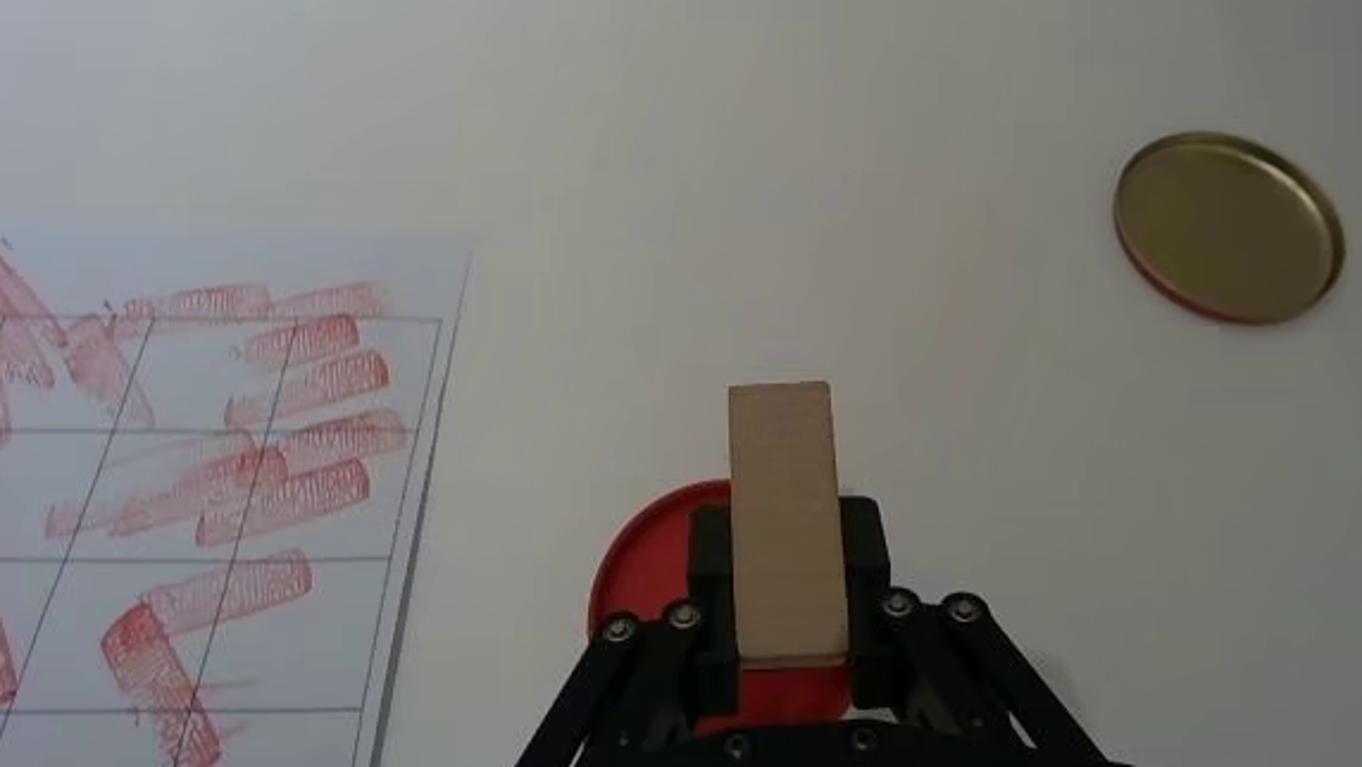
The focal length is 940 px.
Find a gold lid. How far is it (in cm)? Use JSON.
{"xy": [1227, 225], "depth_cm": 27.6}
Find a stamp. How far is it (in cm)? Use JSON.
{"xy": [786, 520], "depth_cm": 15.4}
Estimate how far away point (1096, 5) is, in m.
0.318
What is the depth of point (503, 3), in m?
0.308
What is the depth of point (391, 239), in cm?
26.7
